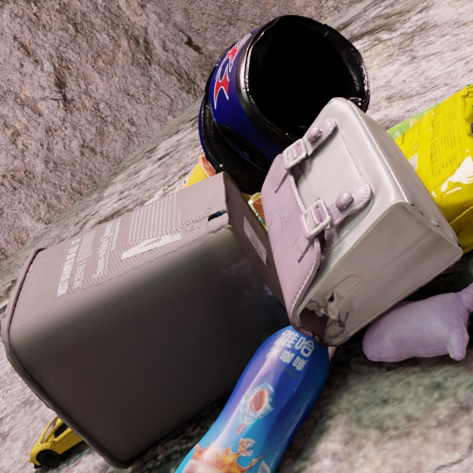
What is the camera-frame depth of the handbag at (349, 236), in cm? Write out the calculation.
Edge pixels: (283, 151), (393, 307)
True span across the line of sight ≈ 16.7 cm
Span in the image = √((393 - 283)² + (307 - 151)²) = 191 px
Focal length ≈ 690 px
Depth = focal length · true span / span in the image = 690 · 16.7 / 191 = 60.3 cm
